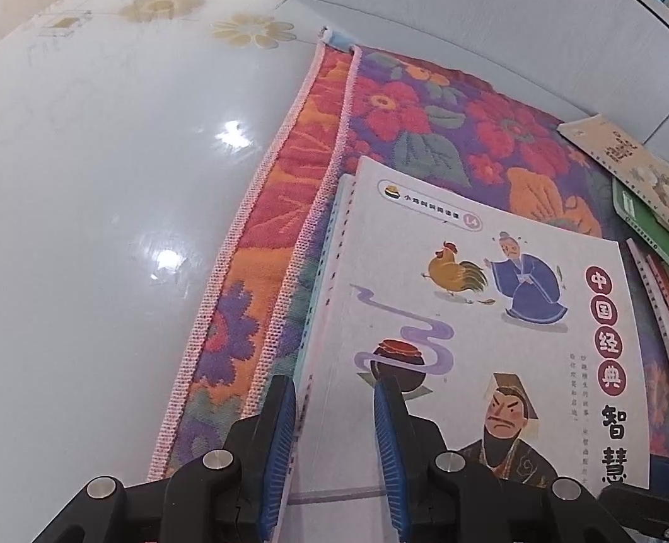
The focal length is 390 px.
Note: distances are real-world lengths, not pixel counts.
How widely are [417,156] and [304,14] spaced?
22.9cm

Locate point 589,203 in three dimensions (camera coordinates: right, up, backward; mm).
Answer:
(192, 54, -244)

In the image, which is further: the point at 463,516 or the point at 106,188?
the point at 106,188

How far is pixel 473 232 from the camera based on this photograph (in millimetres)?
185

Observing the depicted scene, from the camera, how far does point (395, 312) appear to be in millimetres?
150

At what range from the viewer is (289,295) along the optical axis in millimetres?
157

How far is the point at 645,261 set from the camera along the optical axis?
0.224 m

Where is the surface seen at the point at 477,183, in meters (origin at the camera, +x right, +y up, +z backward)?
(0.085, 0.053, -0.218)

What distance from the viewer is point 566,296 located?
17.4cm

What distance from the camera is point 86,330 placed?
13.5 cm

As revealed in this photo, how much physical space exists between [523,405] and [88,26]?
1.464 ft

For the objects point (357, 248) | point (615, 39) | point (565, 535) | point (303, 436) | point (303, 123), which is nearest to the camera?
point (565, 535)

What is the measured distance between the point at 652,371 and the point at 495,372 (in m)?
0.149

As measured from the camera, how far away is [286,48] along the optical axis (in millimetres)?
274

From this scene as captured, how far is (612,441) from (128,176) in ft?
0.905

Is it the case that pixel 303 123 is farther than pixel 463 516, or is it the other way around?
pixel 303 123

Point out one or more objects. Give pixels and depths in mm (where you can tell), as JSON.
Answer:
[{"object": "white picture book", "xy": [481, 372], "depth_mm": 145}, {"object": "glossy white table", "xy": [21, 259], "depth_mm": 142}, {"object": "floral cloth", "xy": [430, 133], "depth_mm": 230}, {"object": "white bookshelf", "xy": [609, 4]}]

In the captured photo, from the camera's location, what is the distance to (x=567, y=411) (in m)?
0.142
